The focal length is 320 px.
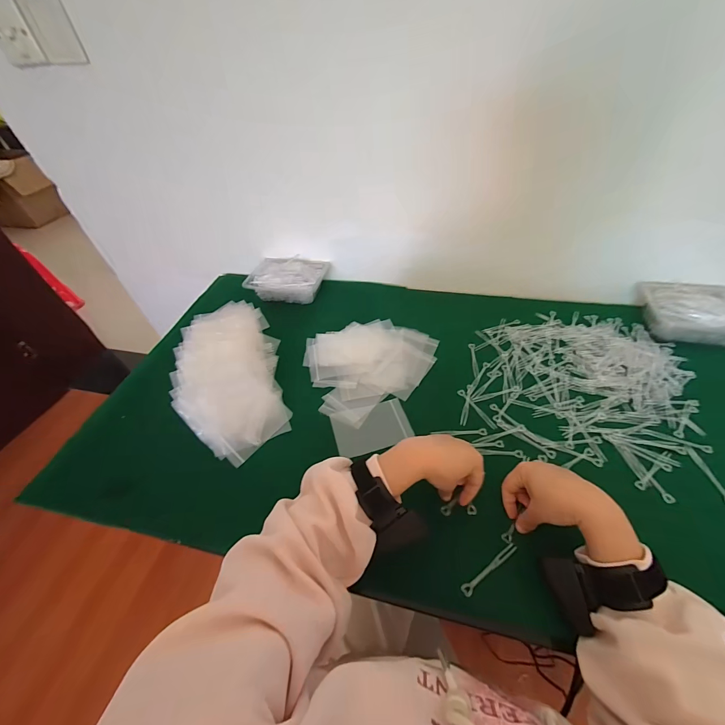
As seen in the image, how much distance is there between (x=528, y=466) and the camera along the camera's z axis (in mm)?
398

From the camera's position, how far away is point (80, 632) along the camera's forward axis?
102.3cm

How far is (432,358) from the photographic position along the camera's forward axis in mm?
611

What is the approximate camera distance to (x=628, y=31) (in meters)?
0.581

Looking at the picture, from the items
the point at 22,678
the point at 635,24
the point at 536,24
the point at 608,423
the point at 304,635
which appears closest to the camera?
the point at 304,635

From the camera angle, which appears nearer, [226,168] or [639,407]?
[639,407]

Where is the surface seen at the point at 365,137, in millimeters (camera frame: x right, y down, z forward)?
(8, -560, 805)

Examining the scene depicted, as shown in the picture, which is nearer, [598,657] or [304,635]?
[304,635]

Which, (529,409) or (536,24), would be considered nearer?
(529,409)

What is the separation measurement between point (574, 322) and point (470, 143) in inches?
20.43

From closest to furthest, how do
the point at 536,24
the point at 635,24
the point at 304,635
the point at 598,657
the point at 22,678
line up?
the point at 304,635 → the point at 598,657 → the point at 635,24 → the point at 536,24 → the point at 22,678

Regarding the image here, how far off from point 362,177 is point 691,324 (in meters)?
0.764

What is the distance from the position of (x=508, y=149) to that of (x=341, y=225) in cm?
44.8

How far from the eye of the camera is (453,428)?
519mm

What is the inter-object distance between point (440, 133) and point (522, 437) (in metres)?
0.773

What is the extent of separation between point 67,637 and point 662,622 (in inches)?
59.64

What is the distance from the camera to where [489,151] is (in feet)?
2.659

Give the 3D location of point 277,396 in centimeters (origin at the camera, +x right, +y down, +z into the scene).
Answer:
(-14.8, 5.9, 56.3)

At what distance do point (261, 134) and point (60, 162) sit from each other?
454mm

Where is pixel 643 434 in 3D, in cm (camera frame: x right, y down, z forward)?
(42.1, 10.8, 48.5)

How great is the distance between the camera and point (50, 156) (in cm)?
72.5

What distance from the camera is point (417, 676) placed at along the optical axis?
25.6 cm

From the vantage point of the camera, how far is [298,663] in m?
0.246
